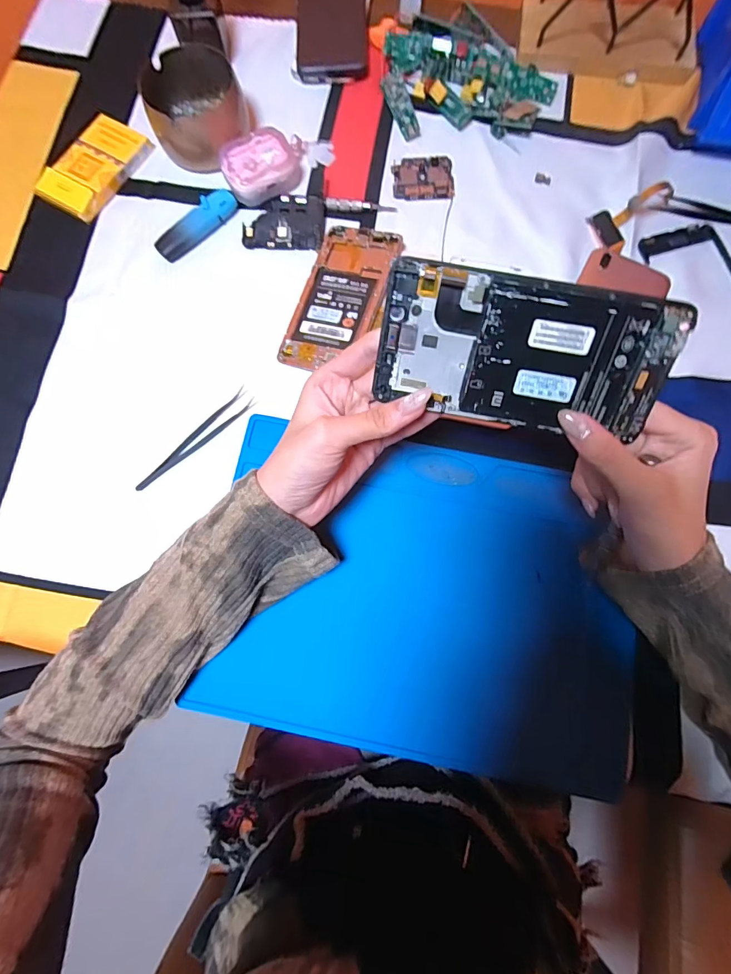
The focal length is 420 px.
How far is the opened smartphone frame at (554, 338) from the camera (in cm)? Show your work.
Edges: (382, 327), (668, 376)
True size ≈ 15.1 cm
Size in pixels = √((668 − 382)² + (376 − 327)²) = 290 px
Distance = focal length × true size / size in pixels = 420 × 15.1 / 290 = 21.9 cm
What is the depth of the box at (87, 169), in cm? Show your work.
Edges: (127, 126), (57, 208)
True size ≈ 10.0 cm
Size in pixels = √((127 − 57)² + (208 − 126)²) = 108 px
Distance = focal length × true size / size in pixels = 420 × 10.0 / 108 = 38.9 cm
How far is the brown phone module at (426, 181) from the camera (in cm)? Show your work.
Edges: (393, 178), (453, 178)
True size ≈ 5.7 cm
Size in pixels = 453 − 393 = 60 px
Distance = focal length × true size / size in pixels = 420 × 5.7 / 60 = 39.9 cm
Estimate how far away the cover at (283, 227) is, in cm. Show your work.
Edges: (242, 227), (325, 228)
True size ≈ 7.5 cm
Size in pixels = √((325 − 242)² + (228 − 227)²) = 83 px
Distance = focal length × true size / size in pixels = 420 × 7.5 / 83 = 38.0 cm
